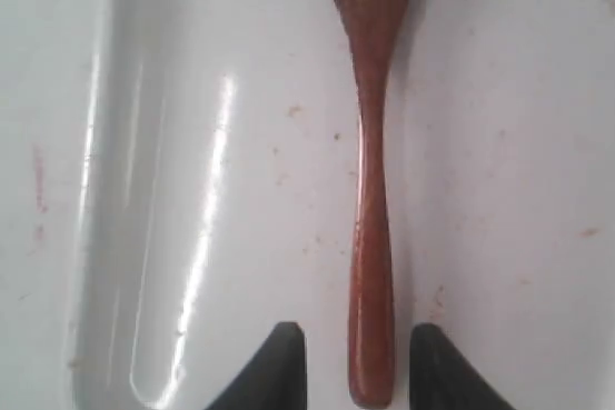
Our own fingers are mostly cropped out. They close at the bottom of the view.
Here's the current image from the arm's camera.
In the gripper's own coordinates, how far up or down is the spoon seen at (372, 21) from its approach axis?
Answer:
Target offset 7.6 centimetres up.
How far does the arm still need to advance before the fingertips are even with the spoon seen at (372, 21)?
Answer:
It's 6.6 centimetres.
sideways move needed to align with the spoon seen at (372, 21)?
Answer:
It comes to 0.6 centimetres right.
